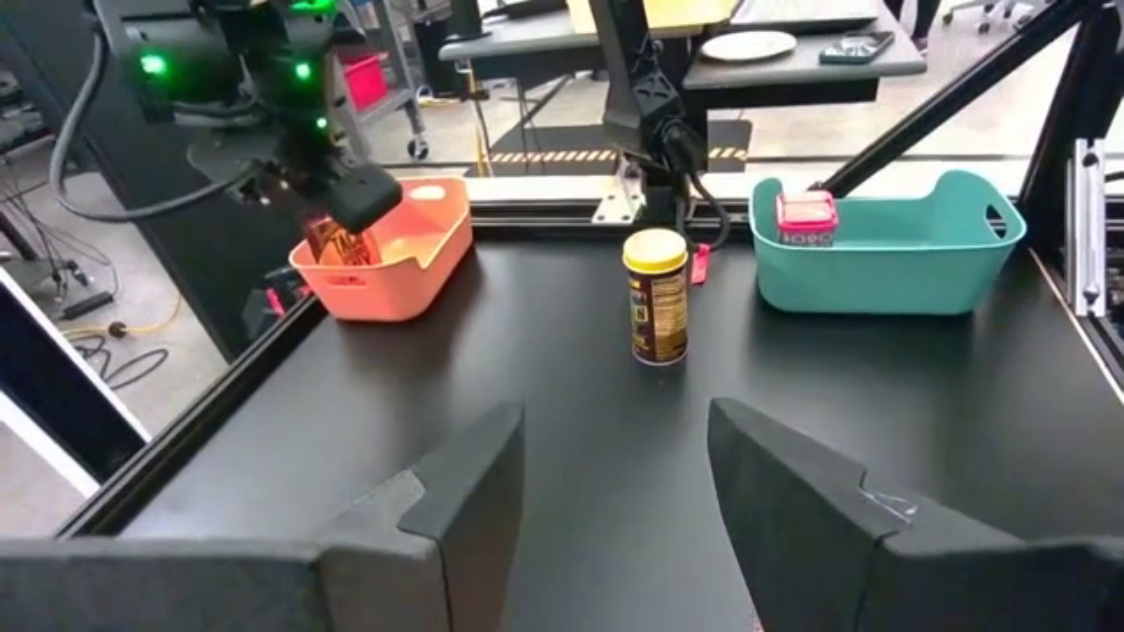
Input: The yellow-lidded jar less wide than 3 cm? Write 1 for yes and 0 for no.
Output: 0
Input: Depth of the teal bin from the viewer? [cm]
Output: 44.2
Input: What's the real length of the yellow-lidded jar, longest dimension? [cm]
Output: 11.5
